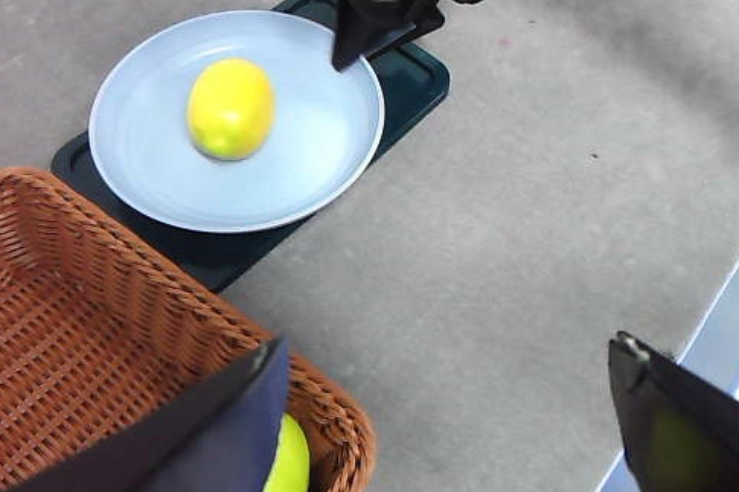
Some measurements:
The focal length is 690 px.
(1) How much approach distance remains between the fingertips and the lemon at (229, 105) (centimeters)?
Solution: 36.3 cm
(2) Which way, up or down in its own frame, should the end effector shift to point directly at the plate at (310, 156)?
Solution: down
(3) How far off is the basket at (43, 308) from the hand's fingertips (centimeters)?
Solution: 40.1 cm
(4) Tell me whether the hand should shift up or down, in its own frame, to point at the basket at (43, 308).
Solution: down
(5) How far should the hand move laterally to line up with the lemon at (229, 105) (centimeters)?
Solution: 15.2 cm to the left
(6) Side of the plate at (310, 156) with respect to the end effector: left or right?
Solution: left
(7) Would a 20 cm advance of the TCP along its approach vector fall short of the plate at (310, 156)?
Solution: yep
